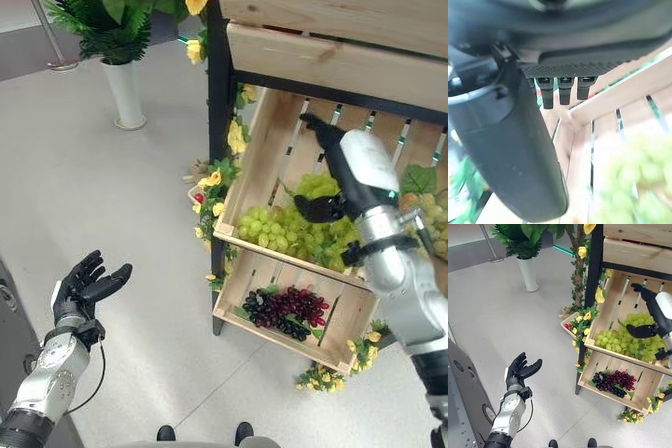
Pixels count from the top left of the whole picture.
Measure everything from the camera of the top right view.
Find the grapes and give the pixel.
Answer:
(643,187)

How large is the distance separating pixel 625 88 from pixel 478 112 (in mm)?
329

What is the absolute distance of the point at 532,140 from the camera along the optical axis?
6.8cm

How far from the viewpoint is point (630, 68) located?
0.311 meters

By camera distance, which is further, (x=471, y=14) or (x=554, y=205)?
(x=554, y=205)

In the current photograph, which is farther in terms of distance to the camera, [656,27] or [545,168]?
[545,168]

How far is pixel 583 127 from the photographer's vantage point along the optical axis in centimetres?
39.2

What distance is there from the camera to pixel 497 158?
6.4 cm

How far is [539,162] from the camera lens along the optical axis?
7.2cm

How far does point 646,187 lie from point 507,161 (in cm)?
22.0

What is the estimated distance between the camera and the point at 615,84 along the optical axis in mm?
327

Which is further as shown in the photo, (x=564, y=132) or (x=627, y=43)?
(x=564, y=132)

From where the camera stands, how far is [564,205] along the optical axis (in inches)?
4.11

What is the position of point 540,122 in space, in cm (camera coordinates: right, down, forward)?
(-1.1, 0.6, 7.5)

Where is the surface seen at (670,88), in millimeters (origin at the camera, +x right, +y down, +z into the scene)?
(214, -45, 293)

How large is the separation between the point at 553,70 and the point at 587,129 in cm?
31.4

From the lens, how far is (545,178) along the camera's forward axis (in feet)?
0.269

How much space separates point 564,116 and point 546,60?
1.092 ft
